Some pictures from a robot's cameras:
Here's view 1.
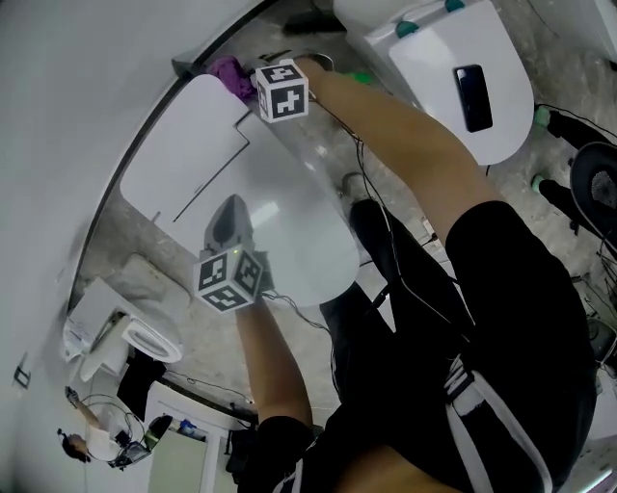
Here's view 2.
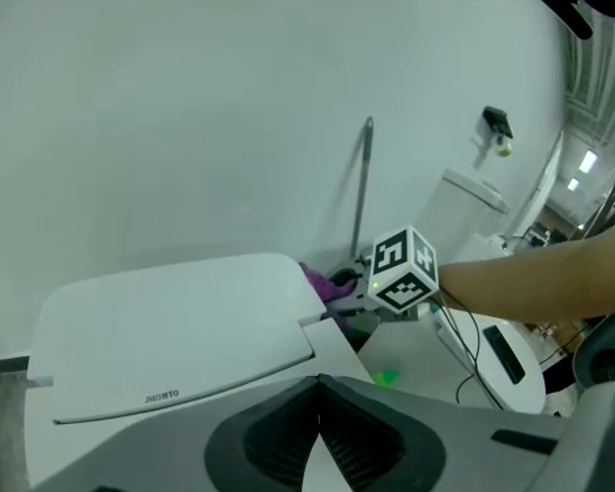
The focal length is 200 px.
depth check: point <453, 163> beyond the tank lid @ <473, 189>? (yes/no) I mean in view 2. Yes.
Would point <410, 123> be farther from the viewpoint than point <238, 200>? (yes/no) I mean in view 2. Yes.
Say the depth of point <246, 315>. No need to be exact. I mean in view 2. 24 cm.
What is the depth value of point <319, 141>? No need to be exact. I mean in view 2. 48 cm.
